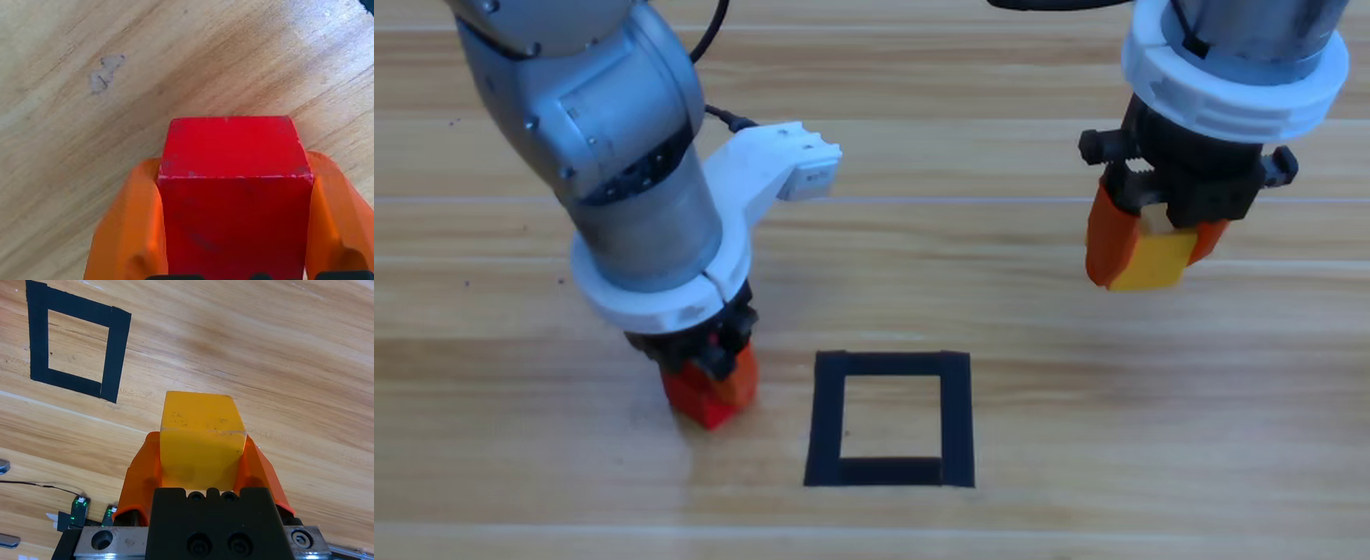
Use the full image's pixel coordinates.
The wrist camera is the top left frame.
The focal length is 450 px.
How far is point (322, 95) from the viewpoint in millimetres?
143

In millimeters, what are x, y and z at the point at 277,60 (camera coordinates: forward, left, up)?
(140, -29, 25)

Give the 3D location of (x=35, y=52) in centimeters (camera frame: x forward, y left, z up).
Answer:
(14.8, 4.9, 2.9)

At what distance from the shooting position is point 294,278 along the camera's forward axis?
12.9cm

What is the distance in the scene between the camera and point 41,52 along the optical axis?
147 mm

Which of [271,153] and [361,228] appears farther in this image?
[271,153]

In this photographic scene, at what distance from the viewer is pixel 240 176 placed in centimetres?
11.4

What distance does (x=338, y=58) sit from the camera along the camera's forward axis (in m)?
0.14

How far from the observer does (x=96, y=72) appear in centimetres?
14.8

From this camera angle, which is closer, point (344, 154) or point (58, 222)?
point (344, 154)

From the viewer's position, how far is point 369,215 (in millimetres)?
105

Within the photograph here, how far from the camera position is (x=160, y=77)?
0.480 feet

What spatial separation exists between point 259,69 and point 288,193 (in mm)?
45

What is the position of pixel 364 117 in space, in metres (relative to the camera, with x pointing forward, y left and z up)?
(0.145, -0.059, 0.008)

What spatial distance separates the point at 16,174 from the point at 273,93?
0.10 meters

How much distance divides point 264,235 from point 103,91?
7.2 centimetres

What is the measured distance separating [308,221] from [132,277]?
5.2cm

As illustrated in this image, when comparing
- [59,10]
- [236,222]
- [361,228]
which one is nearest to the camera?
[361,228]

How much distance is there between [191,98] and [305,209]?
0.05 m

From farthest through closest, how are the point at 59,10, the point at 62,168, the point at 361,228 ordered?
the point at 62,168, the point at 59,10, the point at 361,228

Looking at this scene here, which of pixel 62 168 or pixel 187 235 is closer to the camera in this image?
pixel 187 235

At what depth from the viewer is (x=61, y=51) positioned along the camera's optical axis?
14.6cm
